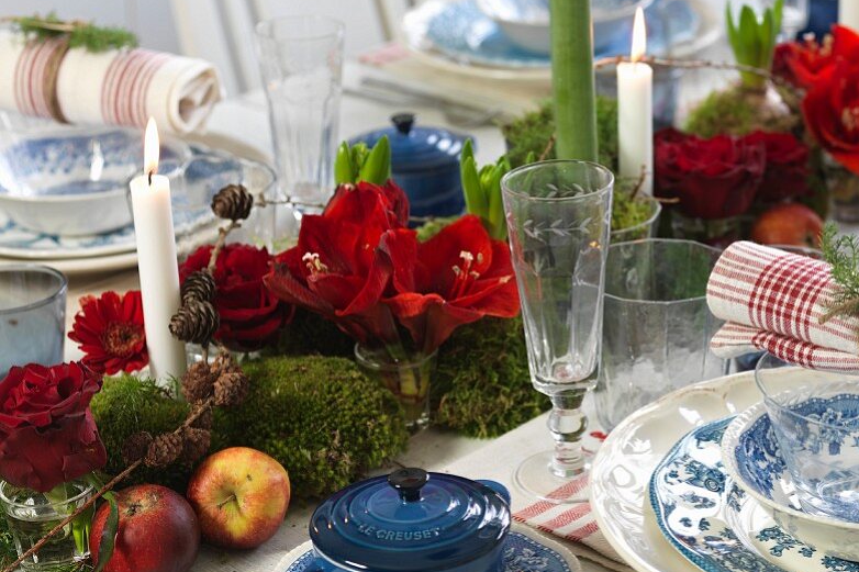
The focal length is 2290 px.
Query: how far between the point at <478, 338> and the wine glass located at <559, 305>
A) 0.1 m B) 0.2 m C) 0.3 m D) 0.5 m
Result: B) 0.2 m
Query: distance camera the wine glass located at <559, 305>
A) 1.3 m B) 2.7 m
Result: A) 1.3 m
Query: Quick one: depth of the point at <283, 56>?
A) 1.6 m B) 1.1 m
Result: A) 1.6 m
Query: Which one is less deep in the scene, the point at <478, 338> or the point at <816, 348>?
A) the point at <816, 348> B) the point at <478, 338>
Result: A) the point at <816, 348>
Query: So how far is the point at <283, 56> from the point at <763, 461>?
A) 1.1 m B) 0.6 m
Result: B) 0.6 m
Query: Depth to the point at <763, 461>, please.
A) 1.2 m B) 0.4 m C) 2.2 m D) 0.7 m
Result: A) 1.2 m
